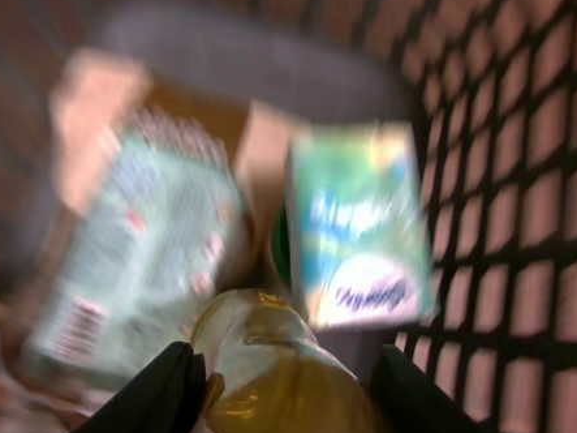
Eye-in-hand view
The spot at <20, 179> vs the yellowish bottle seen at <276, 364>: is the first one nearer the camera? nope
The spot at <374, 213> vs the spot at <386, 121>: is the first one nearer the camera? yep
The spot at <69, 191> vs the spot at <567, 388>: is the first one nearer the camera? nope
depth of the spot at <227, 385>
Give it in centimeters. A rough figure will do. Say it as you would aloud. nine centimetres
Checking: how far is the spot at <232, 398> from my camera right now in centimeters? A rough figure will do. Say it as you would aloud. nine centimetres
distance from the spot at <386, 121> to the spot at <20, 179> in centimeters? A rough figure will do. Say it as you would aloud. twenty-three centimetres
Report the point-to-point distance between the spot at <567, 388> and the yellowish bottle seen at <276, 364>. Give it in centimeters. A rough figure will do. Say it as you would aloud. ten centimetres
